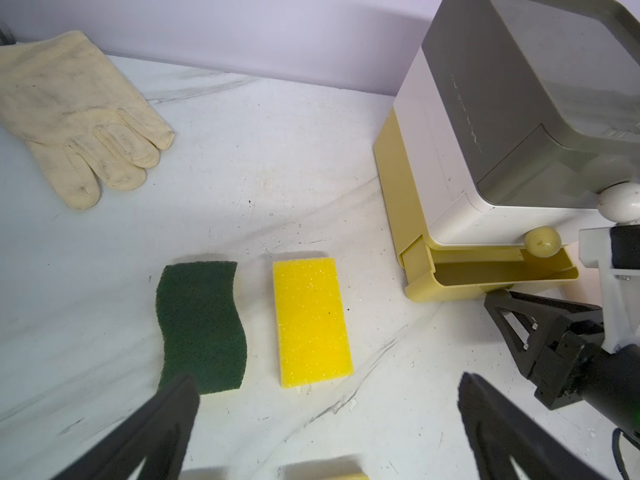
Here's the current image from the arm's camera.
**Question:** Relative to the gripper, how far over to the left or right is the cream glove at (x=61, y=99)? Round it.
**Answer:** 32 cm to the left

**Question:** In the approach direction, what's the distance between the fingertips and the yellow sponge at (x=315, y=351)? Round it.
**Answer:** 12 cm

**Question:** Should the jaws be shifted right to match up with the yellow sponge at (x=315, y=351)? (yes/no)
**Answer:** no

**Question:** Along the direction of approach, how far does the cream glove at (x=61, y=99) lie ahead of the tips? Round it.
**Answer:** 29 cm

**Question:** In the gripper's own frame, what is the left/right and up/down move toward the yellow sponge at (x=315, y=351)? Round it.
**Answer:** 2 cm to the left; 12 cm down

